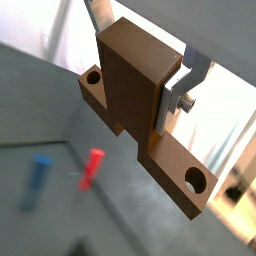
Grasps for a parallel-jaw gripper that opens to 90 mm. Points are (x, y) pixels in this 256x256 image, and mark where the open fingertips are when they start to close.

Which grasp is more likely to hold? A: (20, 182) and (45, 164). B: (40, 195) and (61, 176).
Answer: A

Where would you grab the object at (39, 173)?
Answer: [[31, 165], [47, 186]]

